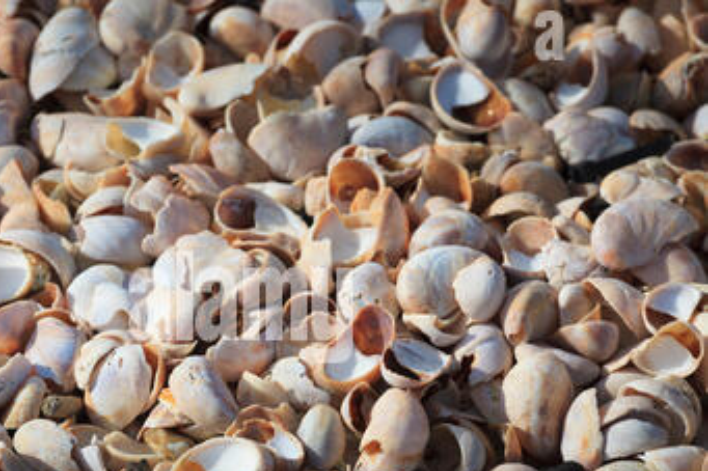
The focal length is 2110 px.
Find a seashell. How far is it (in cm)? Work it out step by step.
Position in the image: (538, 403)
Edges: (538, 353), (540, 459)
Span in the image = √((540 - 538)² + (459 - 353)²) = 106 px
True span ≈ 3.6 cm
Depth = focal length × true span / span in the image = 2110 × 3.6 / 106 = 71.7 cm
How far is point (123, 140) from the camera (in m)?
0.821
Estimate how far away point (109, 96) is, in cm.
84.1
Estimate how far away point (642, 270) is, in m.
0.757
